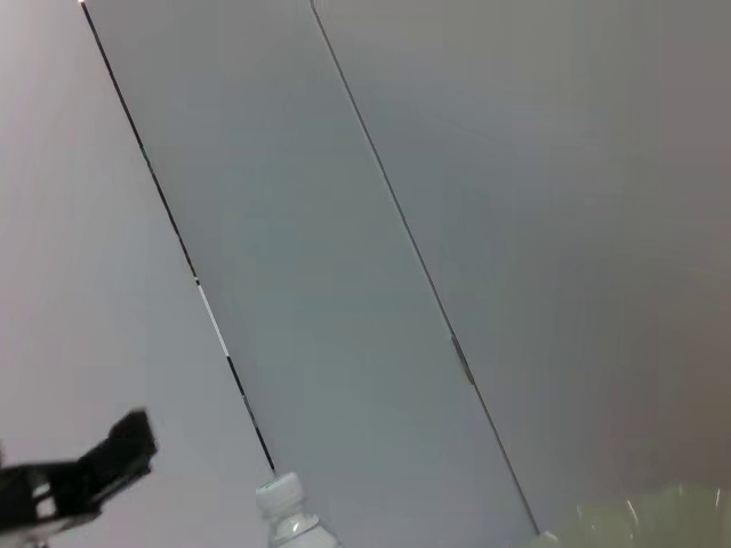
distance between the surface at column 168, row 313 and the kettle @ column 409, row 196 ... not in view
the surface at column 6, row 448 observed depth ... 76.8 centimeters
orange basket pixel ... not in view
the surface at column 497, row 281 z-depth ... 57.0 centimeters
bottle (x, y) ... column 287, row 515
